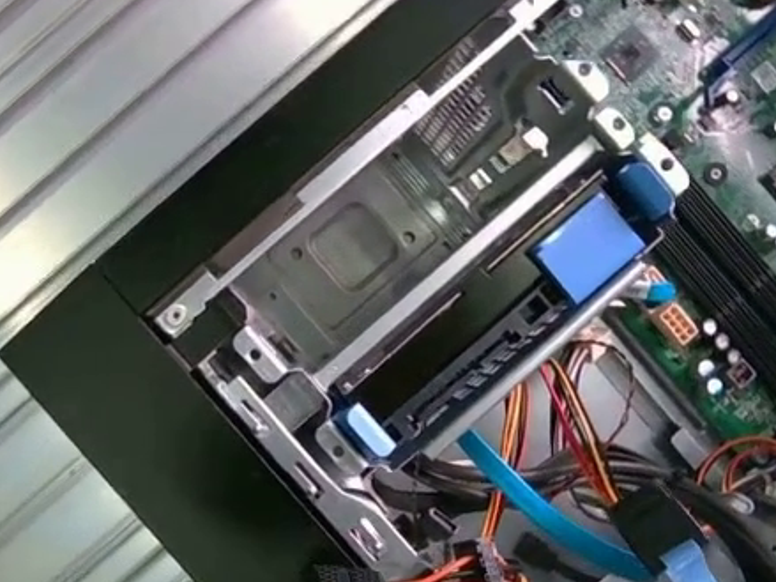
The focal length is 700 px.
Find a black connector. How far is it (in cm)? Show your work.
Position in the image: (654, 524)
Edges: (630, 544), (682, 507)
Size in the image = sqrt((682 - 630)^2 + (544 - 507)^2) = 64 px
True size: about 1.3 cm
Distance from the camera = focal length * true size / size in the image = 700 * 1.3 / 64 = 14.2 cm
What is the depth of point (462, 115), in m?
0.279
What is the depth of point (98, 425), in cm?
18.5
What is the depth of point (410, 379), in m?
0.205
